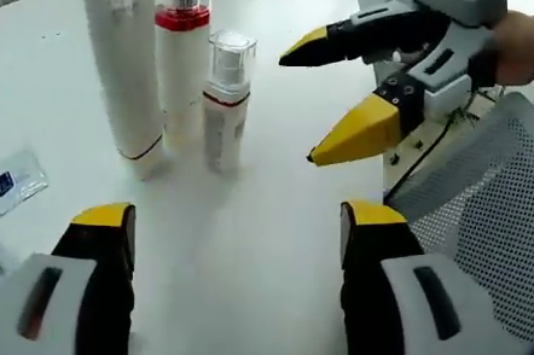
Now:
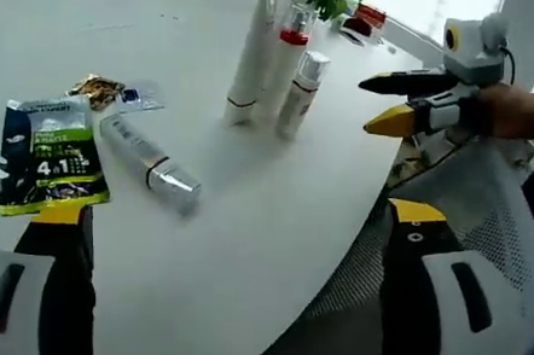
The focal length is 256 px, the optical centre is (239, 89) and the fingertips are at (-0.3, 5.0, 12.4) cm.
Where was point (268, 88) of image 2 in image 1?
[171, 108]
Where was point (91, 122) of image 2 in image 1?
out of view
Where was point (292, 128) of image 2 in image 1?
[229, 161]
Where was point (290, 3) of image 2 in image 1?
out of view
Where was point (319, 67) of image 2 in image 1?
[240, 57]
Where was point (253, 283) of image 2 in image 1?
out of view
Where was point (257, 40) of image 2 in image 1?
[108, 49]
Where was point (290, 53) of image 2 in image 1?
[187, 44]
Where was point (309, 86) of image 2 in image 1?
[233, 97]
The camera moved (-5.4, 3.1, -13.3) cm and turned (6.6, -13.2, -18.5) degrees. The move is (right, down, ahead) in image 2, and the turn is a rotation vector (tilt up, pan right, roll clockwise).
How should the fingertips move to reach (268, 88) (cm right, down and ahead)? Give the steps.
Same point in image 1: (171, 108)
Lens distortion: small
Corrected for the turn = (171, 108) rotated by (-6.6, 13.2, 18.5) degrees = (223, 124)
Disparity in x = 223 - 268 = -45 px
Pixels from centre = 223 - 239 = -16 px
Depth = (focal length × move right - pixels from centre × move ahead) / disparity = (256 × (-5.4) - (-16) × (-13.3)) / (-45) = (-1382.4 - 212.8) / (-45) = -1595.2 / (-45) = 35.4 cm
Right of the camera = (x - centre x) × depth / focal length = (268 - 239) × 35.4 / 256 = 4.0 cm
Down from the camera = (y - centre y) × depth / focal length = (88 - 89) × 35.4 / 256 = -0.1 cm
From the fingertips = (right, down, depth) - fingertips = (4.0, -0.1, 35.4) - (-0.3, 5.0, 12.4) = (4.3, -5.1, 23.0) cm
If I closed now, would that point be between the fingertips? no
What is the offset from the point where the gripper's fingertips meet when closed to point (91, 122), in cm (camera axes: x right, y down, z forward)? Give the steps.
Same point in image 1: out of view, so can't triangulate
Depth by eye ≈ 26.1 cm
Right of the camera ≈ -17.3 cm
Down from the camera ≈ 3.8 cm
From the fingertips = (right, down, depth) - fingertips = (-17.3, 3.8, 26.1) - (-0.3, 5.0, 12.4) = (-17.0, -1.2, 13.7) cm
If I closed now, would that point be between the fingertips? no
